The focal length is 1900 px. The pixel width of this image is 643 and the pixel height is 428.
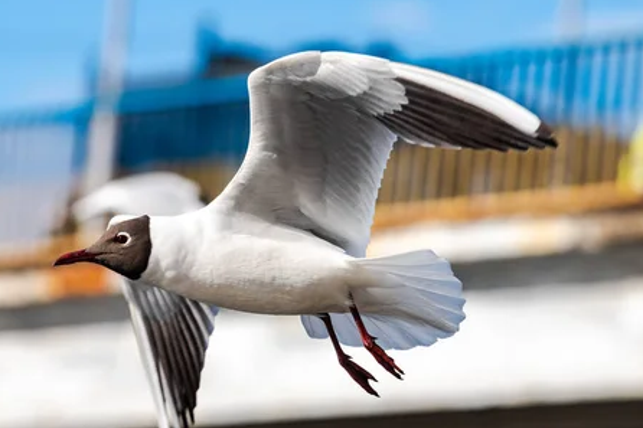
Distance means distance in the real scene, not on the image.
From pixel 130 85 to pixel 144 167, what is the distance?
5.22 metres

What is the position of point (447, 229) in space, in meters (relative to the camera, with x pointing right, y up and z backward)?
(0.73, -0.09, -11.05)

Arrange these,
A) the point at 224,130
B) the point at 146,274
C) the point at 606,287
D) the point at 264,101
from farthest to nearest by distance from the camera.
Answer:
the point at 224,130
the point at 606,287
the point at 264,101
the point at 146,274

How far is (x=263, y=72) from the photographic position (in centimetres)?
398

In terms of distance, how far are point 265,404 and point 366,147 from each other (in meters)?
8.08

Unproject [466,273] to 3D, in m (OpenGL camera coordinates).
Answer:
(0.84, -0.34, -11.05)

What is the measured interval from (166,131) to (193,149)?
0.44m

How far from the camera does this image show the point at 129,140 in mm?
13805

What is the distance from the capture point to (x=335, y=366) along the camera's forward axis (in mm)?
11738

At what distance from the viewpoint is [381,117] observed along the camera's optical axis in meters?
3.87

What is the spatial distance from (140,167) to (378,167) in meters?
9.64

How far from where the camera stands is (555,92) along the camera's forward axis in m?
11.0

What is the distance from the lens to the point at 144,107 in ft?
44.8

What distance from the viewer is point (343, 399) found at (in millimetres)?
11678

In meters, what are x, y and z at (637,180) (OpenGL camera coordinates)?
(1.72, 0.18, -10.38)

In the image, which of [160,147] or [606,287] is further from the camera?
[160,147]

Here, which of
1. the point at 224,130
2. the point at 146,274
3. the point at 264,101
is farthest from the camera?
the point at 224,130

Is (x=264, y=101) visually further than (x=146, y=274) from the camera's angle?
Yes

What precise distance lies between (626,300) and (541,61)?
155cm

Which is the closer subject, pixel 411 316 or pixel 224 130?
pixel 411 316

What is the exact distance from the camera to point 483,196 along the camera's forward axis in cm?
1113

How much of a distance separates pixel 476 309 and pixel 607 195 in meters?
1.10

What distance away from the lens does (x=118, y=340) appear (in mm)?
12792
